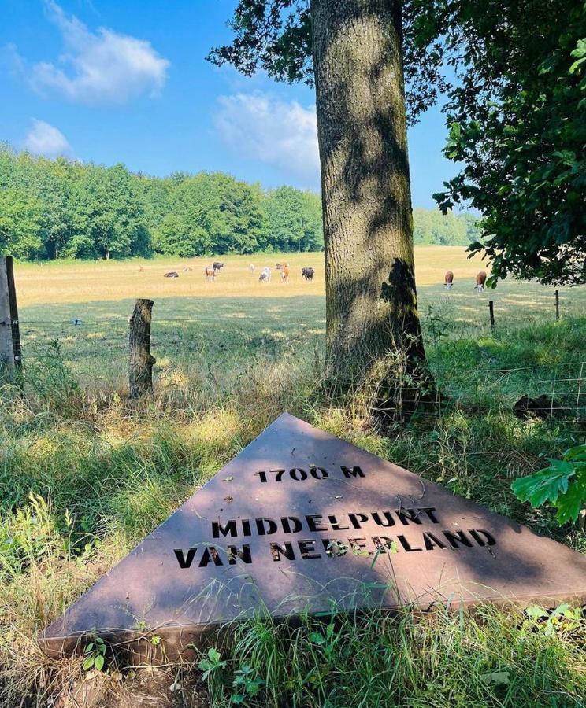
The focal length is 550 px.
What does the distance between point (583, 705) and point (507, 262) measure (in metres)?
3.62

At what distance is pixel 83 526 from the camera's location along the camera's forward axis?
325cm

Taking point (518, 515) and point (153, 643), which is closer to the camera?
point (153, 643)

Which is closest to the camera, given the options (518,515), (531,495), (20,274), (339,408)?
(531,495)

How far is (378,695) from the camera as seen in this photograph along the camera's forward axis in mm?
1917

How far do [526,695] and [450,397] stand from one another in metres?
3.28

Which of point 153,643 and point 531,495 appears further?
point 153,643

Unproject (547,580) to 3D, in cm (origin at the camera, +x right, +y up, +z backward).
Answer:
(108, -97, -234)

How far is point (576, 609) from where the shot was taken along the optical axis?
2.25m

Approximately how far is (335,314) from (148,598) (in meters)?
3.30

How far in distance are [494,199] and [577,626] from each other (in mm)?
3545

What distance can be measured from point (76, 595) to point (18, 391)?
11.3ft

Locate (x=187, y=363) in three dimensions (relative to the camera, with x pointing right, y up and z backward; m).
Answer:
(-1.38, -0.12, -7.18)

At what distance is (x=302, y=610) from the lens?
2.17 meters

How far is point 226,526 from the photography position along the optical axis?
2678 millimetres

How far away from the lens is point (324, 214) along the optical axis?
5.27 meters

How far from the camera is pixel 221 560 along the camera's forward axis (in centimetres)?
244

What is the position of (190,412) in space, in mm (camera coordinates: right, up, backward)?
(-919, -525, -4895)

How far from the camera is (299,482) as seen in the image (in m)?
3.04

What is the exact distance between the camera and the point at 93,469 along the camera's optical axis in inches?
155

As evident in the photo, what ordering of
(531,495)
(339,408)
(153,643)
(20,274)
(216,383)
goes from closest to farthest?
(531,495)
(153,643)
(339,408)
(216,383)
(20,274)

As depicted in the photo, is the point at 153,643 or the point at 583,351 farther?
the point at 583,351

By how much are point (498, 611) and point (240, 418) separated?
9.08 feet
